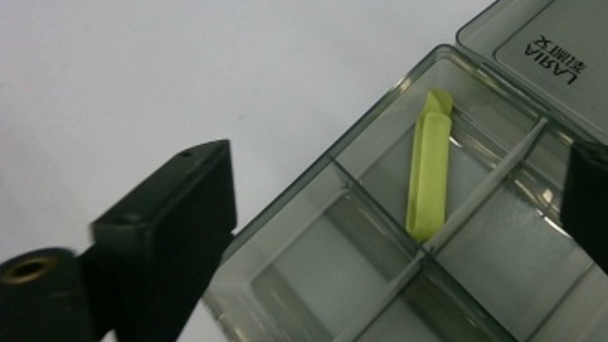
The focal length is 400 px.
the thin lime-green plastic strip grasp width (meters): 0.016
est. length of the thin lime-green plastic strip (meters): 0.066
